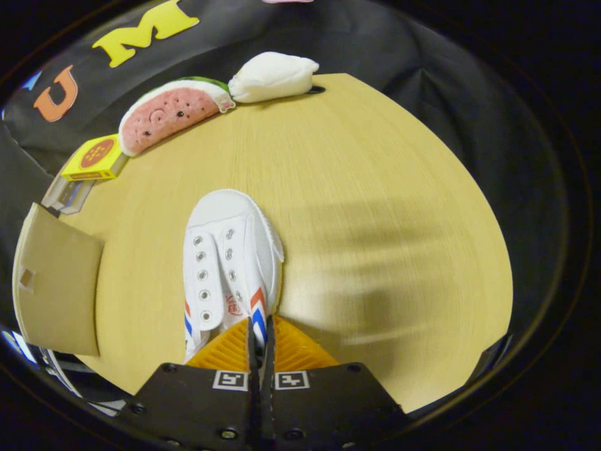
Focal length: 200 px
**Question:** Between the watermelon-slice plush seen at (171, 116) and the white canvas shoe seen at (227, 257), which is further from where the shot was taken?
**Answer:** The watermelon-slice plush.

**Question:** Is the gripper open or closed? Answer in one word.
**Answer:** Closed

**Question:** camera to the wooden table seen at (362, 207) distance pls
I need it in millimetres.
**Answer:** Approx. 195mm.

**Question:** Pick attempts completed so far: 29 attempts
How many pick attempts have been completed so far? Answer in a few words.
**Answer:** 29 attempts

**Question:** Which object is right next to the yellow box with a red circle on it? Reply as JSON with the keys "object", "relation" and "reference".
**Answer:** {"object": "watermelon-slice plush", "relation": "next to", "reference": "yellow box"}

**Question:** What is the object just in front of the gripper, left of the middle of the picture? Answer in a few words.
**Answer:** A white lace-up style shoe

